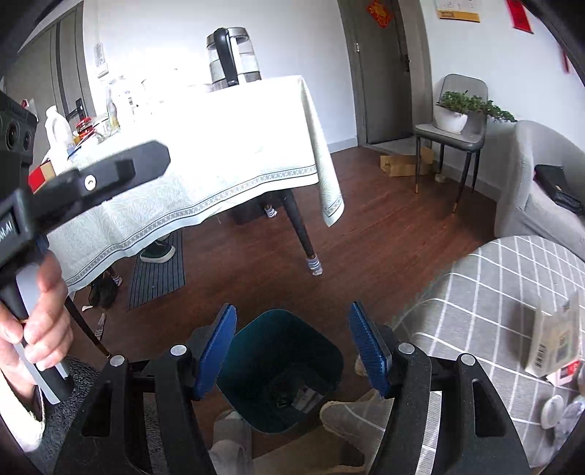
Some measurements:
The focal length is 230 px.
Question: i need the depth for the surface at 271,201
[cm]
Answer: ~126.9 centimetres.

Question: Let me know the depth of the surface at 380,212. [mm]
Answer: ~1162 millimetres.

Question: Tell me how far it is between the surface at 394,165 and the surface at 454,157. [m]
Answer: ~0.496 metres.

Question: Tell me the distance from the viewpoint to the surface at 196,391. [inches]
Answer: ~2.4 inches.

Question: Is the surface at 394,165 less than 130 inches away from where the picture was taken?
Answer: Yes.

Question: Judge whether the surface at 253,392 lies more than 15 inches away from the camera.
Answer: Yes.

